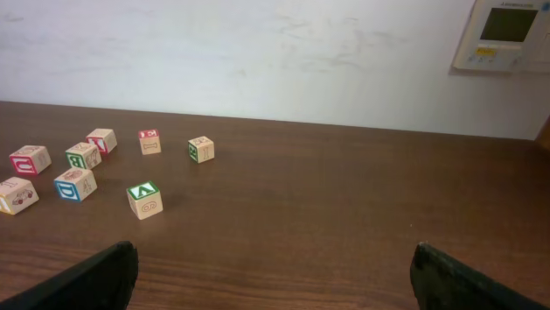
Query: In the actual world, the surface at column 186, row 61 is how far from the surface at column 173, row 29?
(A) 0.132 meters
(B) 0.063 meters
Result: B
Query: Give the depth of the surface at column 186, row 61 relative to the camera.
(A) 0.994 meters
(B) 0.573 meters
Result: B
Query: What's the camera's distance to the surface at column 435, row 217?
(A) 0.378 meters
(B) 0.183 meters
Result: A
Query: Need the closer of the surface at column 164, row 88 and the surface at column 163, row 150 to the camera.
(A) the surface at column 164, row 88
(B) the surface at column 163, row 150
Result: B
